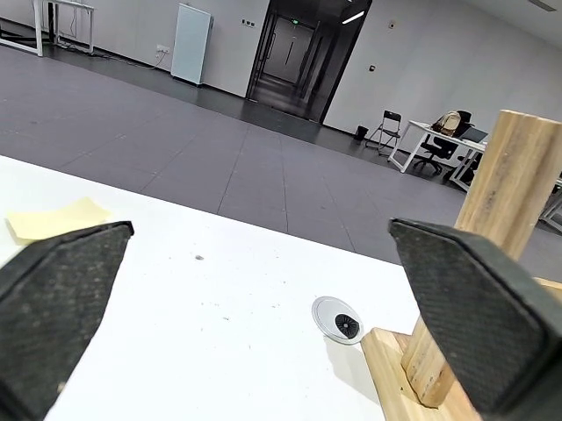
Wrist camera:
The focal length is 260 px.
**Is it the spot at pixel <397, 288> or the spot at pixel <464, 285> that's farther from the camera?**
The spot at pixel <397, 288> lies farther out.

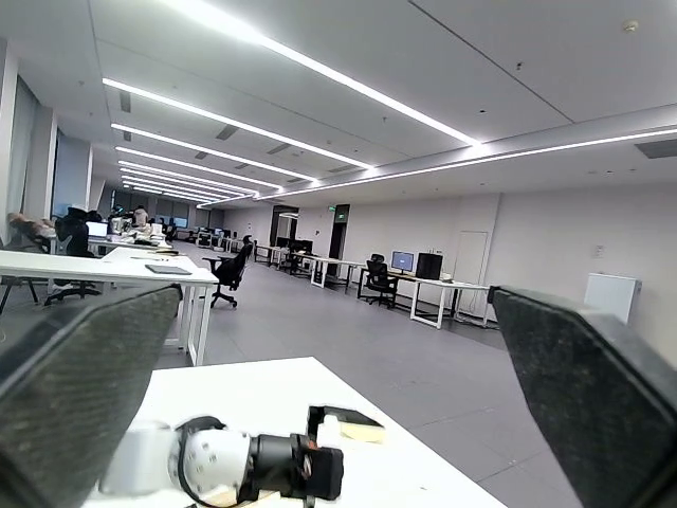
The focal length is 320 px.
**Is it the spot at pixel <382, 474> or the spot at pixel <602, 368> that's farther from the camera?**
The spot at pixel <382, 474> lies farther out.

